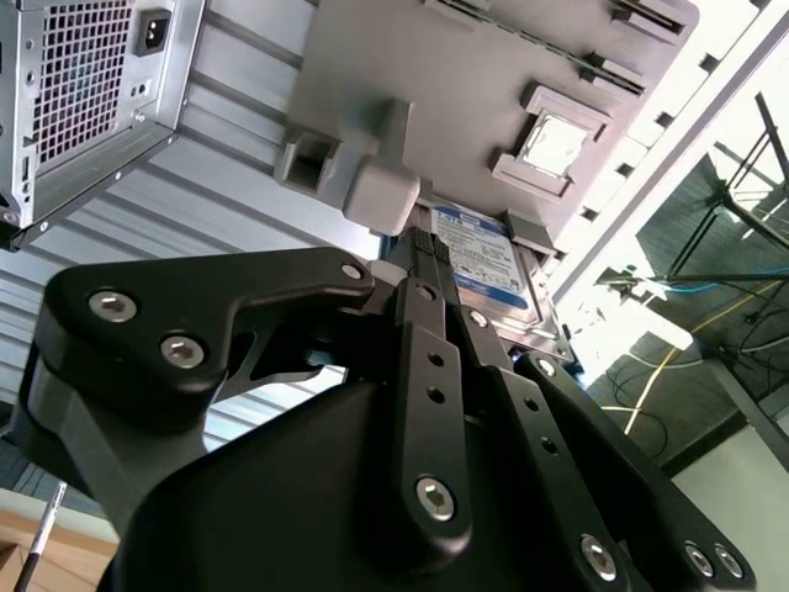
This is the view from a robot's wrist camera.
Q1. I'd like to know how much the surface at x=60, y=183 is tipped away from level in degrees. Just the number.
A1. 87

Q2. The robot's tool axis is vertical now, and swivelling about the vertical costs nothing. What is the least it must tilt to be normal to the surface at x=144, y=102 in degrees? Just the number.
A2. 90

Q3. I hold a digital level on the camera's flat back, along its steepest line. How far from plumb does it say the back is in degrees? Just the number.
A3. 56

